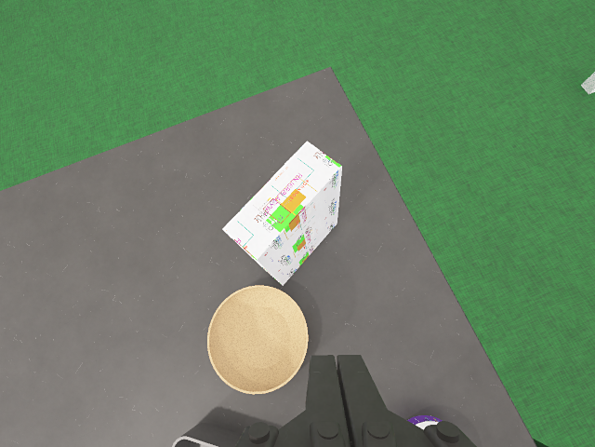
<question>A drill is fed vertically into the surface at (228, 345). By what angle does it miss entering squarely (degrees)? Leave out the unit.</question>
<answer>33</answer>
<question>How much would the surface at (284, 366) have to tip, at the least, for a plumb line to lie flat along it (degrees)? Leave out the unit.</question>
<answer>53</answer>
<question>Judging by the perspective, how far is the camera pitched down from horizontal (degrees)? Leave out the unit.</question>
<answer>71</answer>
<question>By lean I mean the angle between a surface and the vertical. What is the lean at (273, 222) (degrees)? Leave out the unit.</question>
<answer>90</answer>
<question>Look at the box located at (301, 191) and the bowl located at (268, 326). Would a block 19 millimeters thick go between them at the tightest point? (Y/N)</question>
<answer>N</answer>
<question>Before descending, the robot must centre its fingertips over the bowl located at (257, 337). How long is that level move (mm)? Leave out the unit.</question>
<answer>91</answer>
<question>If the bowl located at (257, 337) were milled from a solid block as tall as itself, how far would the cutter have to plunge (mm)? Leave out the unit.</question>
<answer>29</answer>
